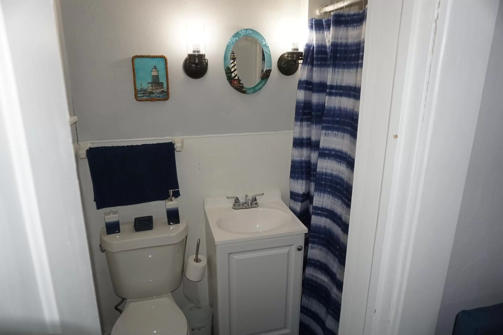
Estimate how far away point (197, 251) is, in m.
1.996
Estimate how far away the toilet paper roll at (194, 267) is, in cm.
196.3
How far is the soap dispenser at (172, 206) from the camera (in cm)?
195.9
